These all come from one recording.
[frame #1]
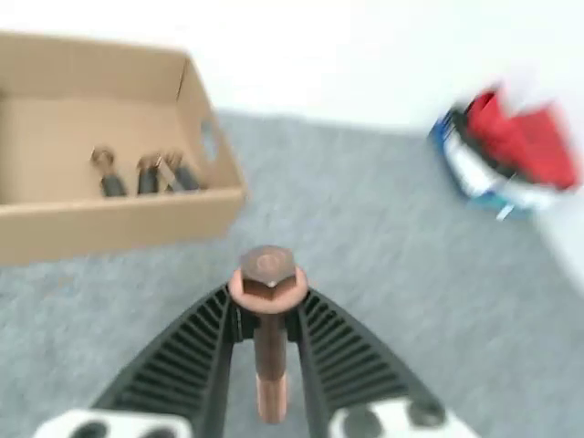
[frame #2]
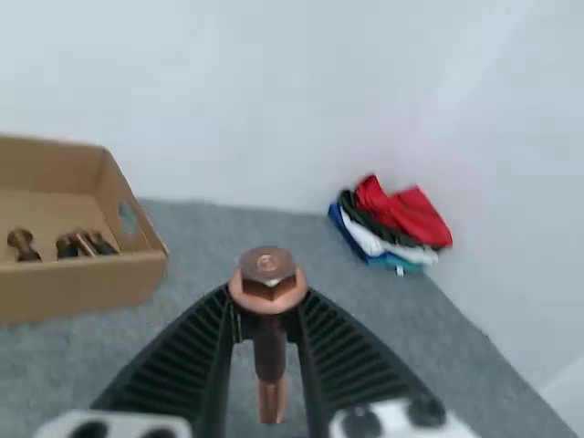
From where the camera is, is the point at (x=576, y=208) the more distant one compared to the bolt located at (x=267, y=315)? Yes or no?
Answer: yes
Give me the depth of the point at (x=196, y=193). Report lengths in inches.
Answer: 23.6 inches
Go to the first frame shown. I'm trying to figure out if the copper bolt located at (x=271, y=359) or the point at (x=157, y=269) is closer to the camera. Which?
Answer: the copper bolt located at (x=271, y=359)
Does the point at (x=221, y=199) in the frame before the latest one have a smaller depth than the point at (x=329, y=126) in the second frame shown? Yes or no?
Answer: yes
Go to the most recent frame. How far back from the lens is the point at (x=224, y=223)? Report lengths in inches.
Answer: 23.5 inches
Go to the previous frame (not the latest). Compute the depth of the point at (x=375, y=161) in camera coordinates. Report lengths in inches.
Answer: 22.9 inches
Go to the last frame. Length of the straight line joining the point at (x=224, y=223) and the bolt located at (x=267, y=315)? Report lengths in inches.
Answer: 19.4 inches
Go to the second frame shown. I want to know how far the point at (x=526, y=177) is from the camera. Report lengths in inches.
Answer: 24.9 inches
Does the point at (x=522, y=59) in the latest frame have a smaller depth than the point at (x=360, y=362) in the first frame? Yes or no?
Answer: no
